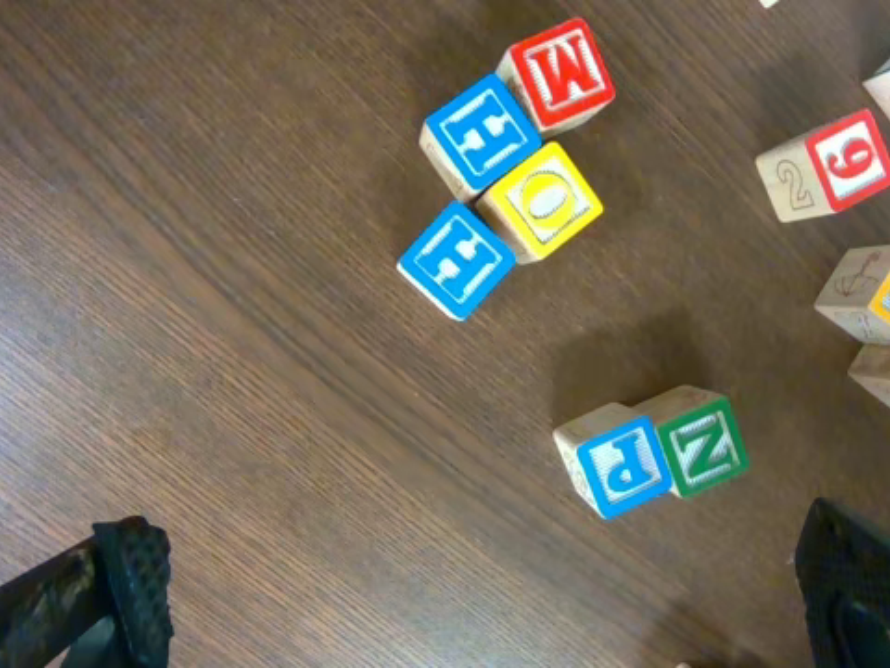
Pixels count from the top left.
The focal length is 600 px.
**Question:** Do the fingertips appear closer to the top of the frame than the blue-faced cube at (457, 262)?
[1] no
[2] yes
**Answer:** 1

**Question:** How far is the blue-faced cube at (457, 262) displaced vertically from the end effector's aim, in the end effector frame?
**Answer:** 0.4 cm up

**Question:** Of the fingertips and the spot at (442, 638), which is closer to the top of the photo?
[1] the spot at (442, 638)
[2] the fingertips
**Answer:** 2

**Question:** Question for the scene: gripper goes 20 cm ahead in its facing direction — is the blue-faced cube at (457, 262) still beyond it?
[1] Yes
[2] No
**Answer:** 2

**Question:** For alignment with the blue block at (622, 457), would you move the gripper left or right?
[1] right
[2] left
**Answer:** 1

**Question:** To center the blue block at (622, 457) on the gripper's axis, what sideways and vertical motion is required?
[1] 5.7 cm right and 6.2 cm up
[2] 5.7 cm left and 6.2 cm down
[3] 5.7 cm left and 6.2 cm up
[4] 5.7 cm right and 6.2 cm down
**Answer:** 4

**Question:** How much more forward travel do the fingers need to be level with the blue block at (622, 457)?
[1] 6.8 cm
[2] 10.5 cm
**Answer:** 2

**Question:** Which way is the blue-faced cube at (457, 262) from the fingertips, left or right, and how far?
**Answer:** 0.2 cm left

